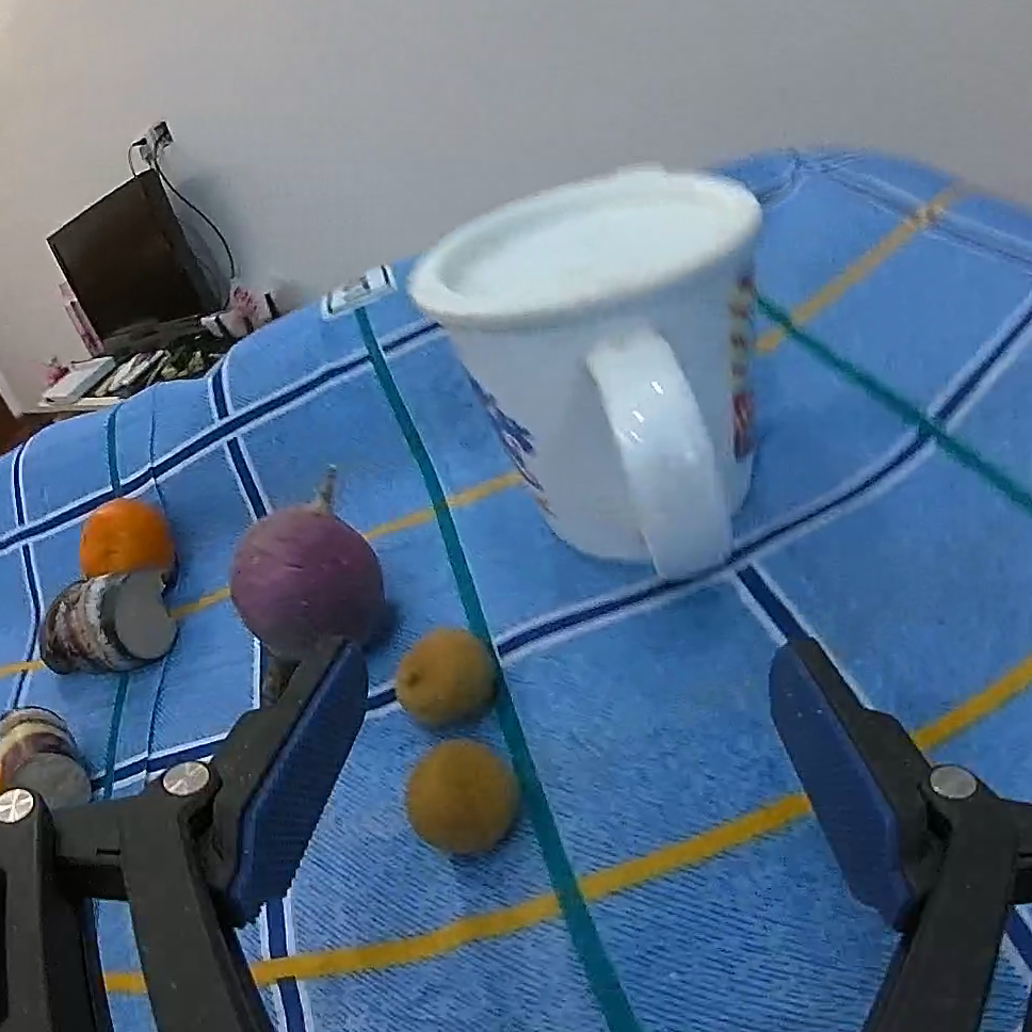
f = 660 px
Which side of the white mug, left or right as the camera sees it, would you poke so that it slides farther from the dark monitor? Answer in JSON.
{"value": "left"}
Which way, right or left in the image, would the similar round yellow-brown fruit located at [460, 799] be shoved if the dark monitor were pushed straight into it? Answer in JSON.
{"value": "right"}
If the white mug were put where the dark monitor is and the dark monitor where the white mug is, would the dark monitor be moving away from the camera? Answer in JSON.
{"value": "no"}
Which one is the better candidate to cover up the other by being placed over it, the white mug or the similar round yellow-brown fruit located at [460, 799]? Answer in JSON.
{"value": "the white mug"}
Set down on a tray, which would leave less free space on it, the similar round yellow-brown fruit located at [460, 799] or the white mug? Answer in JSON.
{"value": "the white mug"}
